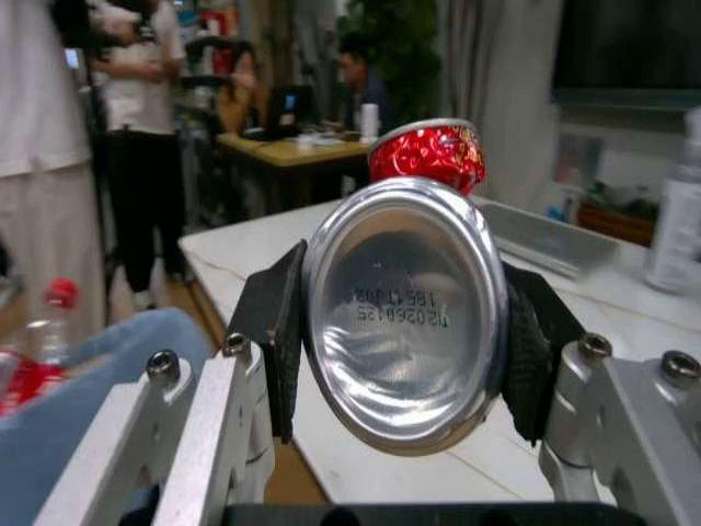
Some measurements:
Straight-line distance, the crushed red can @ (429,153) to the spot at pixel (29,241): 1.36 m.
From where the picture was taken, the spot at pixel (403,94) is about 2.85 m away.
The estimated depth of the spot at pixel (285,63) from the camera is 3.93 m.
The difference in camera distance, the spot at pixel (627,216) minus the spot at pixel (35,243), is 0.77 m.
